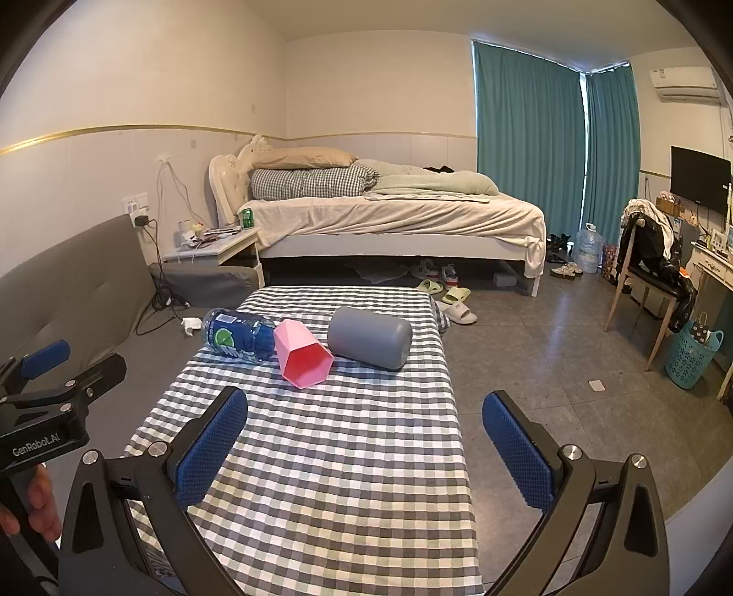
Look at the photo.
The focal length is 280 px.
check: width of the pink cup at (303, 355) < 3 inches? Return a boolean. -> True
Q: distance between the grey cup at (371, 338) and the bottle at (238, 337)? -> 7.4 inches.
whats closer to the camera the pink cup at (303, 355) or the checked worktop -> The checked worktop.
